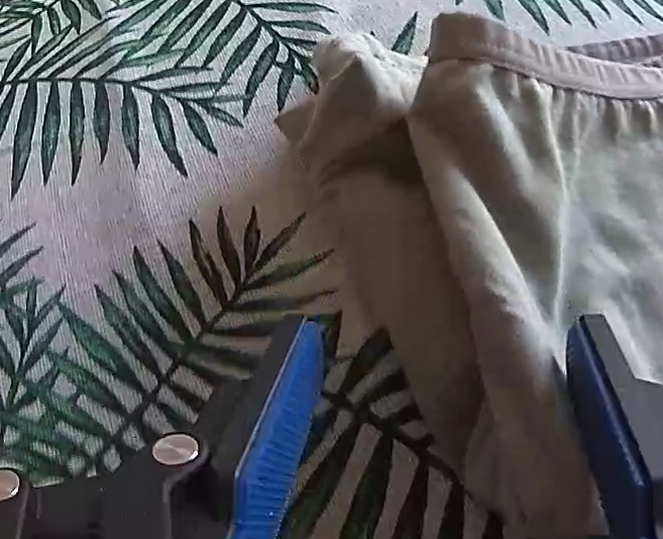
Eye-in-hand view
Operator: Where in the image can you see the palm-leaf sheet? If something is missing from the image, reply 'None'.
Robot: <77, 107>
Operator: Find the depth of pixel <367, 122>. Use m. A rough figure will do.
Robot: 0.15m
